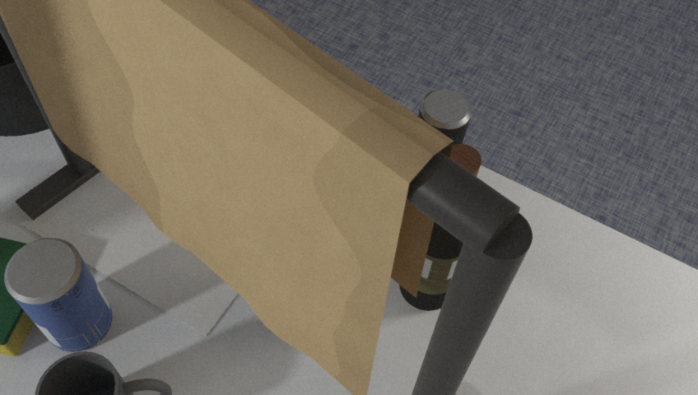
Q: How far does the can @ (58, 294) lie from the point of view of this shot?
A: 61.7 cm
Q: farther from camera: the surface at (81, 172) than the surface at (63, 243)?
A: yes
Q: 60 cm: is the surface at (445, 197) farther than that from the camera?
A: no
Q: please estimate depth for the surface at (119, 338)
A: 72.2 cm
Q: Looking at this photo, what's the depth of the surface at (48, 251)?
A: 63.7 cm
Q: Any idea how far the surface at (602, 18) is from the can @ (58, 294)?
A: 194.3 cm
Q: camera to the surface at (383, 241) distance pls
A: 35.5 cm
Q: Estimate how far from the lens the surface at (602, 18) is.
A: 214.9 cm
